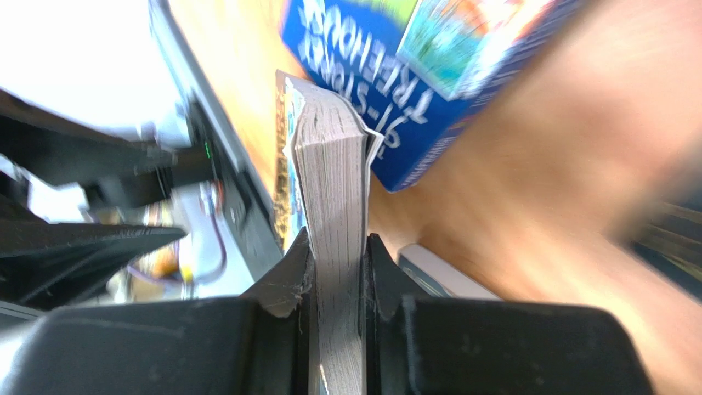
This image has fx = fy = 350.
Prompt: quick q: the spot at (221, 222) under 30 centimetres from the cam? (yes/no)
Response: No

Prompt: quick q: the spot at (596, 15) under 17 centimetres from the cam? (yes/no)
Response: Yes

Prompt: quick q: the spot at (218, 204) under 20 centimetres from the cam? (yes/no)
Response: No

